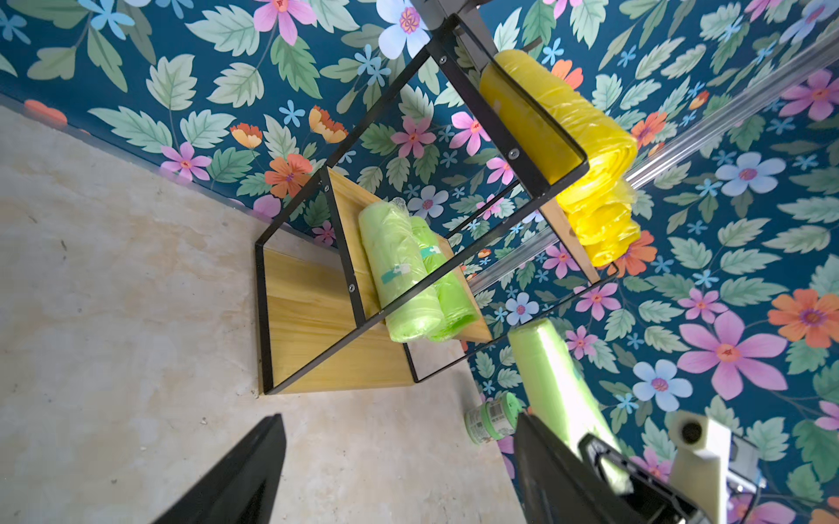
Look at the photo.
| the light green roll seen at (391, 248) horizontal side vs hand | Left |
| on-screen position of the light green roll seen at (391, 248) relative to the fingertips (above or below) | Above |
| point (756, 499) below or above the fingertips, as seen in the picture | Below |
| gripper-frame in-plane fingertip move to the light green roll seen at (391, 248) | 0.5 in left; 1.2 in down |
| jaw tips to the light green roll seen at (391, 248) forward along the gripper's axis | 8.0 in |
